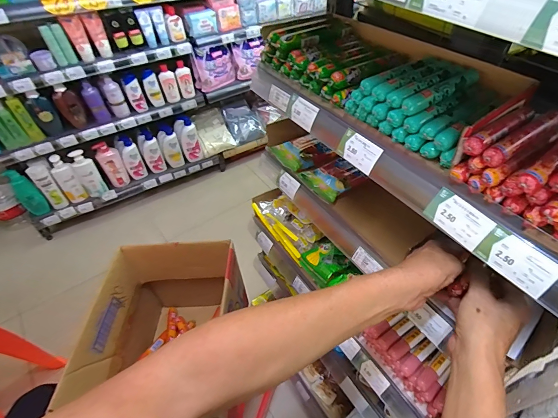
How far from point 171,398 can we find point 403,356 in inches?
17.33

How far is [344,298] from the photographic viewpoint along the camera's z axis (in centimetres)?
33.8

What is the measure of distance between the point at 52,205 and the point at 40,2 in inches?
28.16

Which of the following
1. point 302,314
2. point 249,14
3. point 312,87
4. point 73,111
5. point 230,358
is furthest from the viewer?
point 249,14

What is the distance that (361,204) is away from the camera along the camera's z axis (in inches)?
25.17

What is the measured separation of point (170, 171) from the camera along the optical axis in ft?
5.205

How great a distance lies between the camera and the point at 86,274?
4.666 ft

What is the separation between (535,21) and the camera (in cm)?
22.0

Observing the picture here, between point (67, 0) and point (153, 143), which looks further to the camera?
point (153, 143)

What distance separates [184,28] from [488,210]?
140.5 centimetres

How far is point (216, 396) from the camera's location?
28.2 centimetres

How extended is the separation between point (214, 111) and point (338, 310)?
61.93 inches

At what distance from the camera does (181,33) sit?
134.8 cm

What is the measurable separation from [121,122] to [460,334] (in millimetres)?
1440

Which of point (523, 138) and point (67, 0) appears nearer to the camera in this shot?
point (523, 138)

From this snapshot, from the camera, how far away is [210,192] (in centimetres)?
173.1

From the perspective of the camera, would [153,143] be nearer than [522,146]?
No

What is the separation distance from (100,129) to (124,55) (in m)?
0.305

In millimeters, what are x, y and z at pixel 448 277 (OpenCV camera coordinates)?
(201, 81, 368)

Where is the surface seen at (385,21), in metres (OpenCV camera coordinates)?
(0.211, -0.368, 0.617)

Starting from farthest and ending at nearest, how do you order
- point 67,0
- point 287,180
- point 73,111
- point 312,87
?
point 73,111 > point 67,0 > point 287,180 > point 312,87

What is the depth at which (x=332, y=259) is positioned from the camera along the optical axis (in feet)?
2.288

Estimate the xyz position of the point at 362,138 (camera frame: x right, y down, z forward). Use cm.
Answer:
(11.8, -10.0, 44.7)
